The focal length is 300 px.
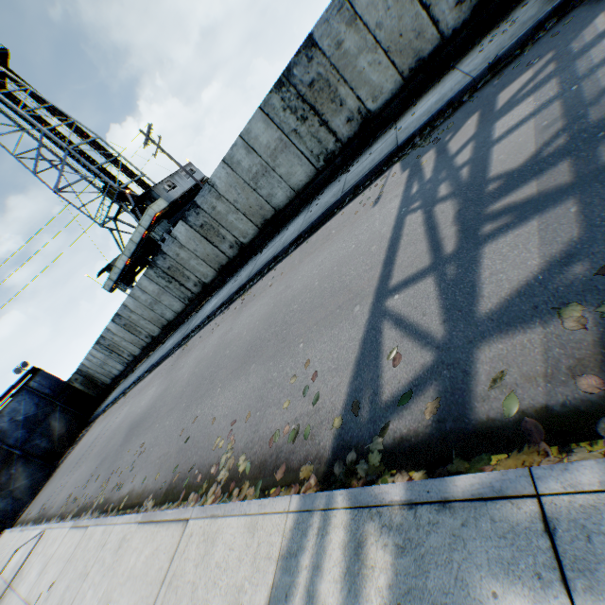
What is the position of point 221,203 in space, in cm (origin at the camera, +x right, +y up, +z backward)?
(-342, 418, -1281)

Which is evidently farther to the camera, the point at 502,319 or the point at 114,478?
the point at 114,478

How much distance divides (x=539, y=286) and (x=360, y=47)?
9.51 meters

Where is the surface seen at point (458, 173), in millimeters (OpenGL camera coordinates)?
(2341, 1943, -4555)

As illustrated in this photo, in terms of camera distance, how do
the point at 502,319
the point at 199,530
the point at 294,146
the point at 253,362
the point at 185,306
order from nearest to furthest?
the point at 502,319, the point at 199,530, the point at 253,362, the point at 294,146, the point at 185,306

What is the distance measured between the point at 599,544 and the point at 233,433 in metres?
4.23

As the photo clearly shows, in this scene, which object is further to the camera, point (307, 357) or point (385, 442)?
point (307, 357)

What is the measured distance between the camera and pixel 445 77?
8148 millimetres

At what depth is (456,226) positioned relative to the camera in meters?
3.71

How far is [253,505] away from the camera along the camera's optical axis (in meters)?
2.92

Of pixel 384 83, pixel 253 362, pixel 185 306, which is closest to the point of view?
pixel 253 362

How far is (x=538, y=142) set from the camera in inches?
140

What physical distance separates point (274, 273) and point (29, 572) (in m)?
10.1

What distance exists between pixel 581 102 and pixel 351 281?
3399 mm

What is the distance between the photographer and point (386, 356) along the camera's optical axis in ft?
10.4

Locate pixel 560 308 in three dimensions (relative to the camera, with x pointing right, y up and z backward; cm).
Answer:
(181, -4, -212)

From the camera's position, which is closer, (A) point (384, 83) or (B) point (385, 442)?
(B) point (385, 442)

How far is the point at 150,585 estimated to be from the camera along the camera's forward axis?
11.0 feet

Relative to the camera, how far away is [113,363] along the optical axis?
24.2 m

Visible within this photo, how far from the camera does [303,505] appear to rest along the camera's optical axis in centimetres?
246

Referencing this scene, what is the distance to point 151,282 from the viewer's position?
55.6 ft

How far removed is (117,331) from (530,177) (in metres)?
23.6

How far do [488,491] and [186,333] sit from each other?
47.4ft
